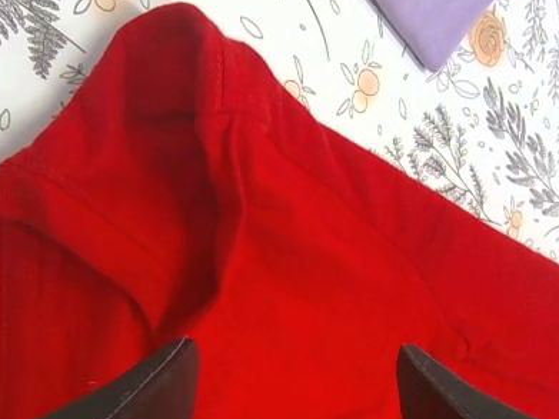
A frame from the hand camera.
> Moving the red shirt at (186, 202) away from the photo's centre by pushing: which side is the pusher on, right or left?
Right
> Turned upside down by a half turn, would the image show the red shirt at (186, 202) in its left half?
No
